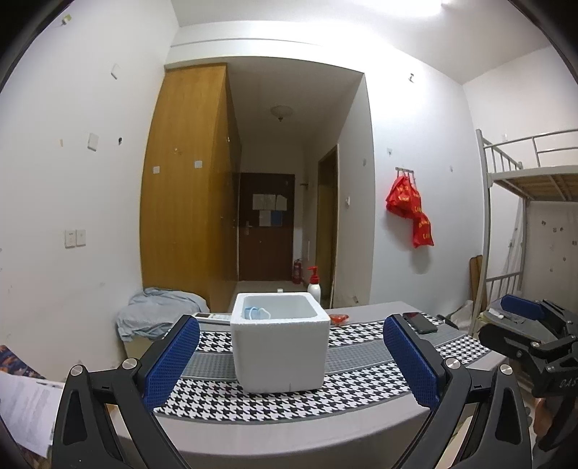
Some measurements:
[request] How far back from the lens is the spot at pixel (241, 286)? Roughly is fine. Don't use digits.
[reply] Three hundred seventy-eight centimetres
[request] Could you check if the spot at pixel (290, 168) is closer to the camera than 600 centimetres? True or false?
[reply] True
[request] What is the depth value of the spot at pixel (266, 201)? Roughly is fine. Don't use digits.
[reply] Four hundred eleven centimetres
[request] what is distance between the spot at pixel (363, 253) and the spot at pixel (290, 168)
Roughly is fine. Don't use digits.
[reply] Two hundred eighty-six centimetres
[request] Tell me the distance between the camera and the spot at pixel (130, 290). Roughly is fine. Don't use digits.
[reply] One hundred thirty-one centimetres
